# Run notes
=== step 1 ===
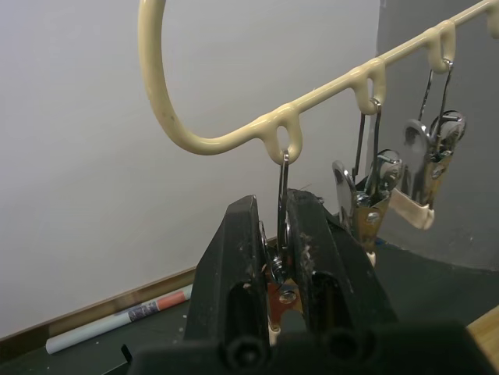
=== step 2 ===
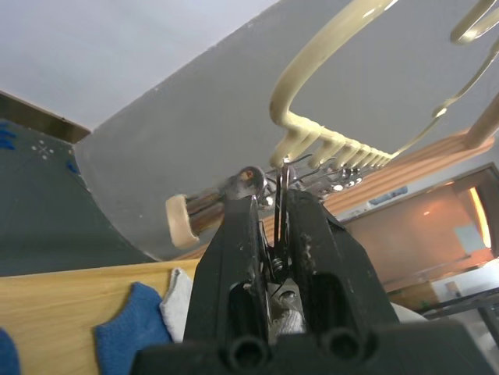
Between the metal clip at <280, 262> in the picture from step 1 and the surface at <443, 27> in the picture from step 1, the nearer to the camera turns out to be the metal clip at <280, 262> in the picture from step 1.
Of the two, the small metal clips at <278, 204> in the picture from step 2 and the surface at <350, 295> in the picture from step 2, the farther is the small metal clips at <278, 204> in the picture from step 2.
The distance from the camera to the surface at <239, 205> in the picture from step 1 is 10 cm.
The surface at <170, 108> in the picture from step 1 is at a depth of 9 cm.
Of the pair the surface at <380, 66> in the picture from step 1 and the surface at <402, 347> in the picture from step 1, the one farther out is the surface at <380, 66> in the picture from step 1.
